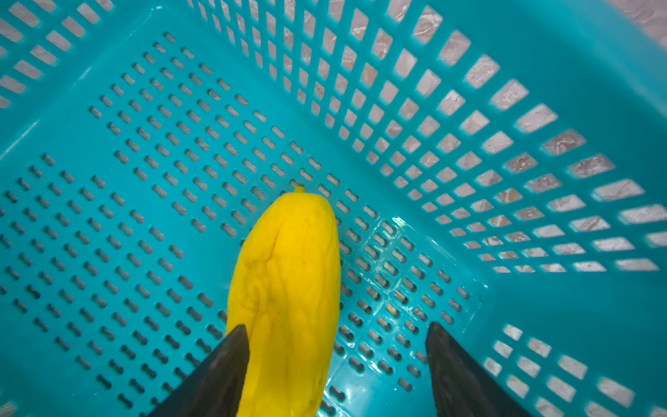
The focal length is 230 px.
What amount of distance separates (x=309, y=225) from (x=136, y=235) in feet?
0.350

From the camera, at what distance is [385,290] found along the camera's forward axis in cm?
14.1

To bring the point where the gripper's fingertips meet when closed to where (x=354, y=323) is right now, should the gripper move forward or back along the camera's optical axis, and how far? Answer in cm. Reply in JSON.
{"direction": "forward", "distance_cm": 4.5}

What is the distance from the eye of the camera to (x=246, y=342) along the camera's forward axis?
0.091 metres

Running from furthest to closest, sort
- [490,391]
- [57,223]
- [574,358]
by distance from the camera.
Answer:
[57,223] → [574,358] → [490,391]

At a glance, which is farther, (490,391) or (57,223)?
(57,223)

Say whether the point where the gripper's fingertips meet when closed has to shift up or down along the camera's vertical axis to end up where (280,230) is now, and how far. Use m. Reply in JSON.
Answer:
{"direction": "up", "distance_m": 0.038}

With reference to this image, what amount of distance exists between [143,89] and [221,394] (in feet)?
0.542

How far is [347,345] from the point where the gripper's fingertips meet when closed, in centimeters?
5.2

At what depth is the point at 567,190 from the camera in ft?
0.261

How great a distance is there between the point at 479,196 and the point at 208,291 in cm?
15.1

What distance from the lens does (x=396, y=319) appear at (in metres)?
0.140

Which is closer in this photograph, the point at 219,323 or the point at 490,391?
the point at 490,391

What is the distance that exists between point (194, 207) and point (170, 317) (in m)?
0.060

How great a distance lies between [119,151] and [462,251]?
8.45 inches

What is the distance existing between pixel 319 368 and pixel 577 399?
0.386 ft

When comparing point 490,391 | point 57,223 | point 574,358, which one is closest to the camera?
point 490,391

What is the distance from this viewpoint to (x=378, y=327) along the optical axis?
139mm

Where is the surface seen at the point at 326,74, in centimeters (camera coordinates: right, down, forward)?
(-0.4, -6.2, 12.1)

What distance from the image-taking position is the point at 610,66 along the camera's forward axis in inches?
2.13

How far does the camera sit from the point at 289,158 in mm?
149

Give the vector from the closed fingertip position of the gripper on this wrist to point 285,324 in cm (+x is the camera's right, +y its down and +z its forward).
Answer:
(-2.1, -0.1, 0.8)

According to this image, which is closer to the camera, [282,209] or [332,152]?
[282,209]

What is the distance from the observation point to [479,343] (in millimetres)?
142

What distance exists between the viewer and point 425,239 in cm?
14.7

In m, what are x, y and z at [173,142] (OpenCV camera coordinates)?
(-0.100, -0.035, 0.145)

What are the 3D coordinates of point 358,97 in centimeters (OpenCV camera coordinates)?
(1.2, -4.9, 11.7)
